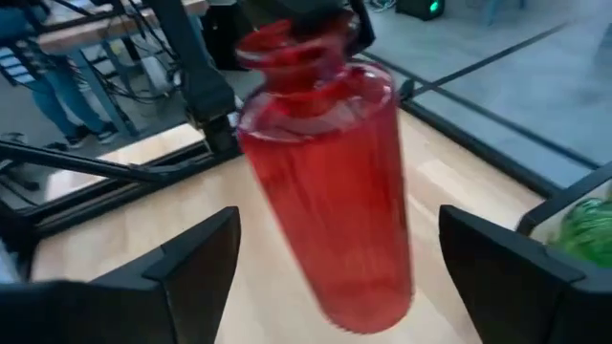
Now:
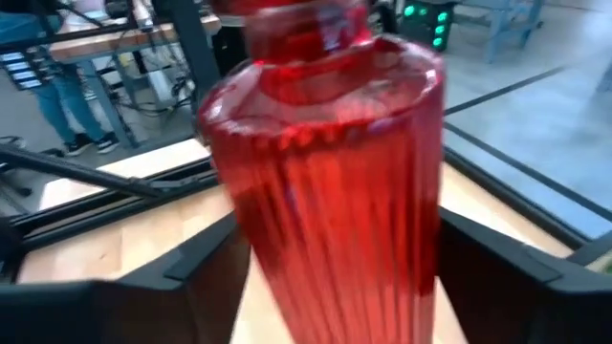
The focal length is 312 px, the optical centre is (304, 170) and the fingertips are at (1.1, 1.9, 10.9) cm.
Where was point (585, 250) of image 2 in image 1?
[554, 200]
